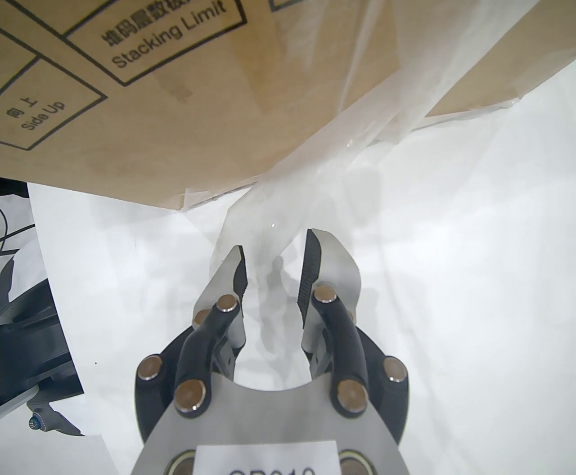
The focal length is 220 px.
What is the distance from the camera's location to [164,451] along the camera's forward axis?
2.48 inches

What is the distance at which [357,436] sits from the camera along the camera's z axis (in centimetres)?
6.6

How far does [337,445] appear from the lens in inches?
2.49

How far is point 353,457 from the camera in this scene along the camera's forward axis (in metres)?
0.06

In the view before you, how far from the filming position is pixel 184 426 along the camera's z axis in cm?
6.8

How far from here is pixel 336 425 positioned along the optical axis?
6.8 centimetres

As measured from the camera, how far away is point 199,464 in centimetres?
5.9

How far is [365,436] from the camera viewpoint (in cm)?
6.5
